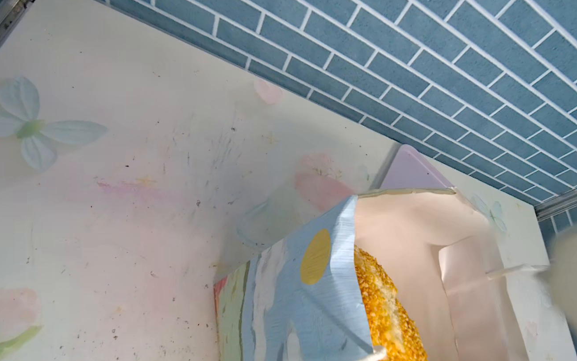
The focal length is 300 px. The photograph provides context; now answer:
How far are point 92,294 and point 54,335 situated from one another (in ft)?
0.145

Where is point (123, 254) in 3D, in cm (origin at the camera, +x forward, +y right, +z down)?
(36.2, -18.5, 8.2)

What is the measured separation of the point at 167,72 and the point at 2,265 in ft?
1.023

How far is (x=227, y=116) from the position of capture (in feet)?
1.686

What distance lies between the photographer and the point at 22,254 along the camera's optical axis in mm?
333

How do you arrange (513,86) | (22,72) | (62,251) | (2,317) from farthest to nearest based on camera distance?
(513,86)
(22,72)
(62,251)
(2,317)

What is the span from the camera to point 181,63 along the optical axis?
533 millimetres

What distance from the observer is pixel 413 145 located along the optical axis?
0.681 metres

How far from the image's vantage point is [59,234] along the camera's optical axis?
1.160 ft

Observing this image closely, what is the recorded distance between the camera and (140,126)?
451mm

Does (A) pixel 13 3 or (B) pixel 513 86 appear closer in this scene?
(A) pixel 13 3

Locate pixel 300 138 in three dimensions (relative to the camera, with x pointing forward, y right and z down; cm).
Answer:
(54.9, 2.4, -6.4)

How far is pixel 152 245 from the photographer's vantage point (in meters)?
0.377

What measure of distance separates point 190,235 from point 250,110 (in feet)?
0.764

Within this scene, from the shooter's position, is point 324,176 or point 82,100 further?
point 324,176

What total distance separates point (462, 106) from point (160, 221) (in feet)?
1.866

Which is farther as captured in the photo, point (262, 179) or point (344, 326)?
point (262, 179)

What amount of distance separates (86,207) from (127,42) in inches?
10.19

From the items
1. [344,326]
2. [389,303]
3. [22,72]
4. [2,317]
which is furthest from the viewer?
[22,72]

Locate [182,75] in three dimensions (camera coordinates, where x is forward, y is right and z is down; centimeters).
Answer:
(52.1, -16.1, -14.8)

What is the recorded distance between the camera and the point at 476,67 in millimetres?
514

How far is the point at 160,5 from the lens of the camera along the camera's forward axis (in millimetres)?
519

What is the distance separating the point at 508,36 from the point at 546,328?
589mm
